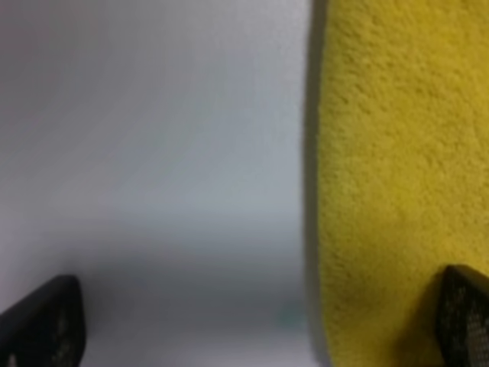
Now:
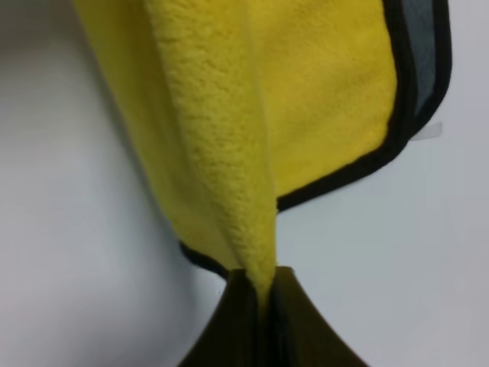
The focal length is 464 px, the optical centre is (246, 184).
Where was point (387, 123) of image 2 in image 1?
out of view
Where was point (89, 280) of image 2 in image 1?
out of view
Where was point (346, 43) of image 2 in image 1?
out of view
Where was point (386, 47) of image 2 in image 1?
out of view
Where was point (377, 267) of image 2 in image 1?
out of view
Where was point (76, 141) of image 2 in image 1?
[155, 240]
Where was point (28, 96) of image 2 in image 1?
[101, 140]
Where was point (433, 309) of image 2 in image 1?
out of view
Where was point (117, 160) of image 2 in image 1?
[212, 293]
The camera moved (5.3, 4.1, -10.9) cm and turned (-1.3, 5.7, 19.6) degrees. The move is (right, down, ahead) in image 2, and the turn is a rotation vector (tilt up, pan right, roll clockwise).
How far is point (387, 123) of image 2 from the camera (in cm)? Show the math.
Match in image 1: out of view, so can't triangulate
Depth by eye ~ 25.0 cm
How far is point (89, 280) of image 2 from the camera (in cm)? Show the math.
Match in image 1: out of view, so can't triangulate
Depth by eye ~ 24.3 cm
